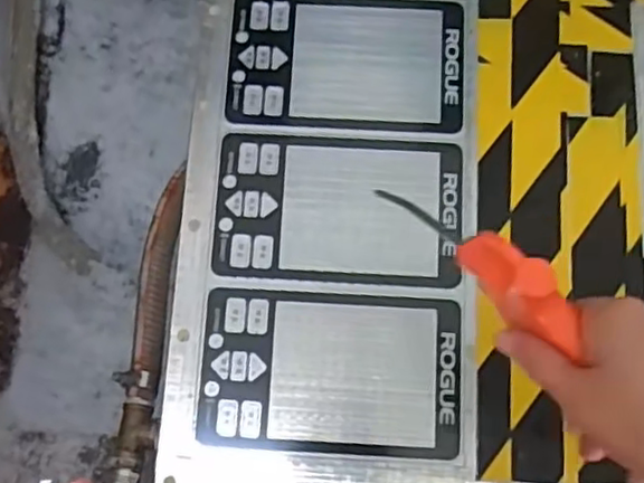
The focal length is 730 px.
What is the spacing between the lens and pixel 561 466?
1.717ft

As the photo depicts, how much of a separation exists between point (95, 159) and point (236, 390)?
37.3cm

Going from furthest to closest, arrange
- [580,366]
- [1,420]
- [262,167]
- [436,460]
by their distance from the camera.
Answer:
[1,420]
[262,167]
[436,460]
[580,366]

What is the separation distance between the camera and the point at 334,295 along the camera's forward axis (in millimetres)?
556

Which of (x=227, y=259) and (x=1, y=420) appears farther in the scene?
(x=1, y=420)

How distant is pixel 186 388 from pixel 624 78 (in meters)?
0.42

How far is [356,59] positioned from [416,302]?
0.20m

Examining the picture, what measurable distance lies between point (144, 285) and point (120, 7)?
395mm

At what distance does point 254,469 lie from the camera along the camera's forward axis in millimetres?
523

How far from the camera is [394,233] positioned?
0.56 meters

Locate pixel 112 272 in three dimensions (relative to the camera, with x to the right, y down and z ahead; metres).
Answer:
(-0.211, 0.031, 0.733)

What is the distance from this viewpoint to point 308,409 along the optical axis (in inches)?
20.99

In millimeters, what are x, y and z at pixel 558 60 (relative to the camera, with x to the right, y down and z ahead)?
(192, -147, 597)

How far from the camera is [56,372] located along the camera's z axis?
733 millimetres

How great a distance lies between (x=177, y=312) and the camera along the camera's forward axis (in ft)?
1.80

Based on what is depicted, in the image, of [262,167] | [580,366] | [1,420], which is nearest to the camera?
[580,366]

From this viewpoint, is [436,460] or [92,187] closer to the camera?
[436,460]

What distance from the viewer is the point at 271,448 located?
1.728 ft

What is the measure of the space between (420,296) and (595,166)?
0.17 meters

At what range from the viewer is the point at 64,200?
786mm

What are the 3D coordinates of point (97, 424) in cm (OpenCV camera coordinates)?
(-22.1, 18.0, 71.6)

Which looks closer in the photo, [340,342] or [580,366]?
[580,366]

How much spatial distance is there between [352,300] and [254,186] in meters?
0.12
